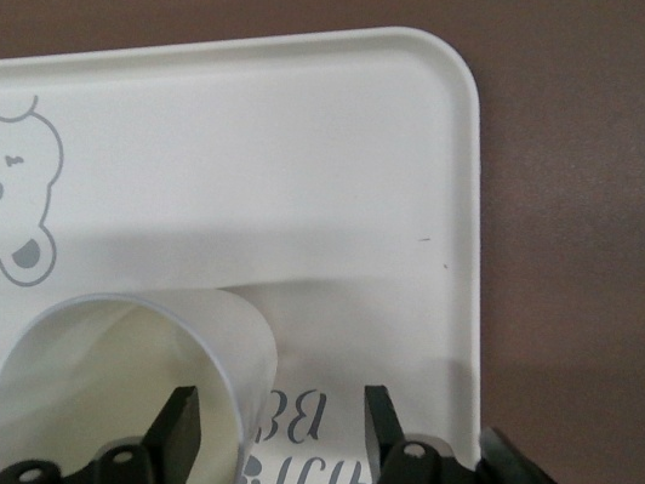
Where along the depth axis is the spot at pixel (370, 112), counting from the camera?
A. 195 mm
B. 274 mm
A. 195 mm
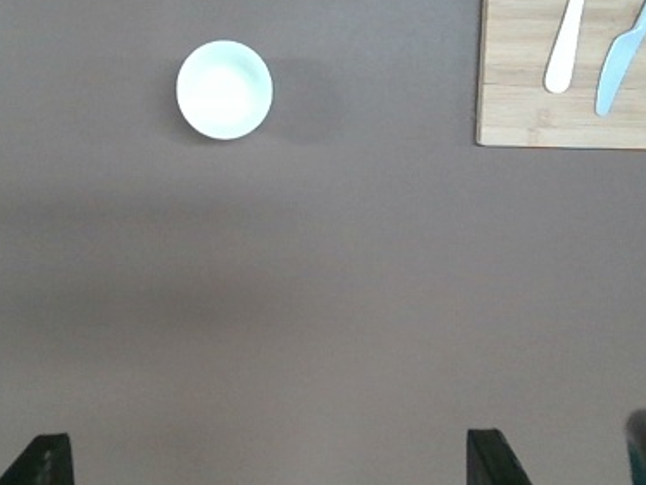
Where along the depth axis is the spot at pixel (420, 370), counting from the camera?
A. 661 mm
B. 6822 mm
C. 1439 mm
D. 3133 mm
A. 661 mm
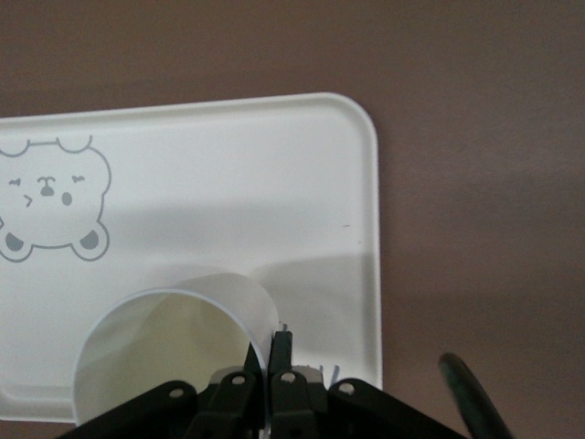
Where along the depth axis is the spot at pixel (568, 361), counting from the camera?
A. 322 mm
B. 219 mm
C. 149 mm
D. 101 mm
B. 219 mm
